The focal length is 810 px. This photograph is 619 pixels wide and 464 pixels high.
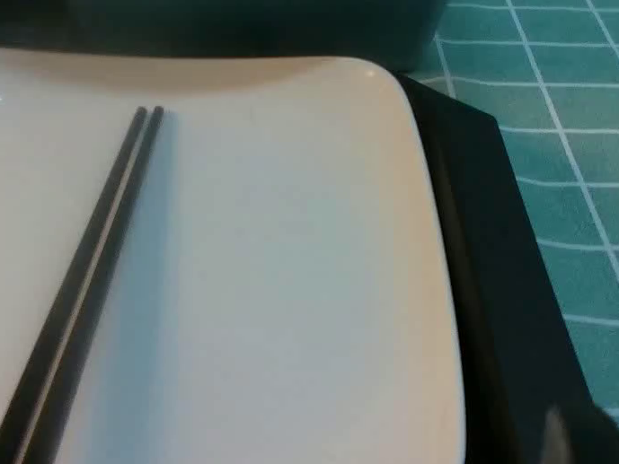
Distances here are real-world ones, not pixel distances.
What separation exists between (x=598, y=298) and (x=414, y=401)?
0.309ft

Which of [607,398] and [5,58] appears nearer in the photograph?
[607,398]

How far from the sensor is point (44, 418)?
9.67 inches

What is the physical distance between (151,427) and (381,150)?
0.15 meters

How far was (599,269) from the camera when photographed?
0.31 meters

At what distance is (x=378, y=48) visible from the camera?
39.3 centimetres

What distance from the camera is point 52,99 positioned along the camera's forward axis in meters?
0.36

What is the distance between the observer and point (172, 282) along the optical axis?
288 mm

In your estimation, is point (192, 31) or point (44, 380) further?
point (192, 31)

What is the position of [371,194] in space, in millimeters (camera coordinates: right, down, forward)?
(25, -15, 323)

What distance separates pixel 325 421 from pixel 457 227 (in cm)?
8.6

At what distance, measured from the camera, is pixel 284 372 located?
0.26 meters

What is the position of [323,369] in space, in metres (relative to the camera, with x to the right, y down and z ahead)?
(0.005, 0.044, 0.261)

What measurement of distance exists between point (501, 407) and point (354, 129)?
0.512 ft

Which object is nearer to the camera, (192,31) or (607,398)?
(607,398)

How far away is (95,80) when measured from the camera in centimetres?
36.5

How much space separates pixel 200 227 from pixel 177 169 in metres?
0.04

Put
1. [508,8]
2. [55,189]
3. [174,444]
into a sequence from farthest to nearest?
[508,8], [55,189], [174,444]

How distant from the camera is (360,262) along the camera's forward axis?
0.30m

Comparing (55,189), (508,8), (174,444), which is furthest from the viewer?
(508,8)

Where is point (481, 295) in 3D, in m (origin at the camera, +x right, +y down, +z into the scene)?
(0.056, 0.021, 0.261)

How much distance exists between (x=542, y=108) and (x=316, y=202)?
14.0 cm

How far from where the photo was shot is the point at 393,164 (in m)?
0.33
